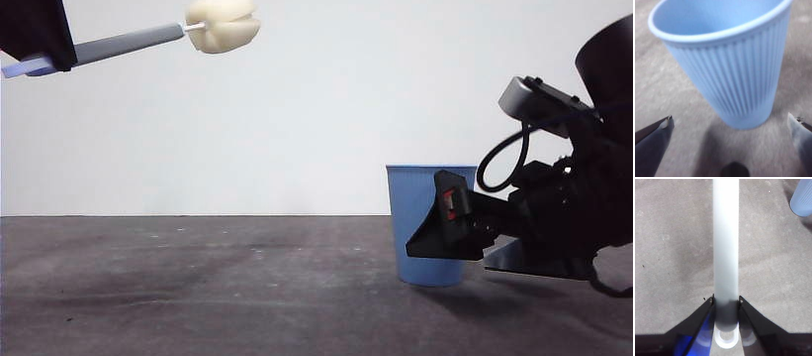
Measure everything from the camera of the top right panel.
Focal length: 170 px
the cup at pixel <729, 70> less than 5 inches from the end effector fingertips yes
